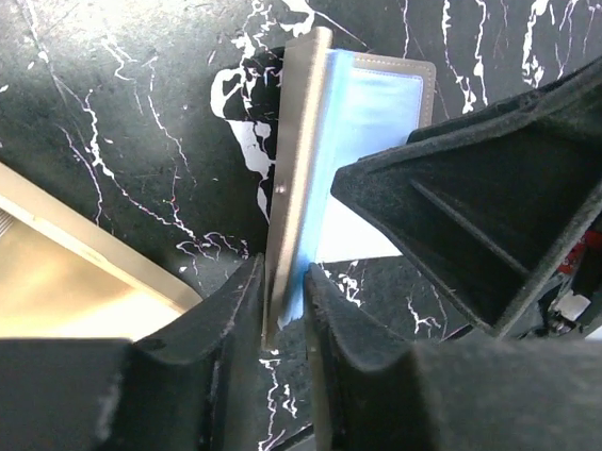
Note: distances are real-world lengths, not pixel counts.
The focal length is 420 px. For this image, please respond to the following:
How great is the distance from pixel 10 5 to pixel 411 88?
0.172m

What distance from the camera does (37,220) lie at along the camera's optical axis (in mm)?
118

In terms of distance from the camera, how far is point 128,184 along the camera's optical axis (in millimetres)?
168

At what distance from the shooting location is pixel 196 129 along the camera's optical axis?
0.571 feet

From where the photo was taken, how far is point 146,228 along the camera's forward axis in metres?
0.177

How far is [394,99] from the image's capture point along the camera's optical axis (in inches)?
8.20

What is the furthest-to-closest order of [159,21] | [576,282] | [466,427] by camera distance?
[159,21] → [576,282] → [466,427]

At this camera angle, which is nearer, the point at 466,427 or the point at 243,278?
the point at 466,427

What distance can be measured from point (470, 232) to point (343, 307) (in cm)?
5.0

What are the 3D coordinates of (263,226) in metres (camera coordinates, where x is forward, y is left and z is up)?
(0.204, 0.018, 0.000)

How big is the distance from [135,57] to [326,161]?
8.4 centimetres

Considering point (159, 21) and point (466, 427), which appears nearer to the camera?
point (466, 427)

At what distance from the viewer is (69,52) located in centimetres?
14.4

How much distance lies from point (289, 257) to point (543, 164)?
80 mm

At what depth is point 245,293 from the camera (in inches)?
4.22

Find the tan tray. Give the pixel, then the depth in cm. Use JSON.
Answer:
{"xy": [60, 284], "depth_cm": 16.3}

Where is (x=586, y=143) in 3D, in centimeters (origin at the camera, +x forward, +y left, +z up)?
(9.8, -6.6, 1.9)

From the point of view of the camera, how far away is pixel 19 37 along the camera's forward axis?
0.448ft
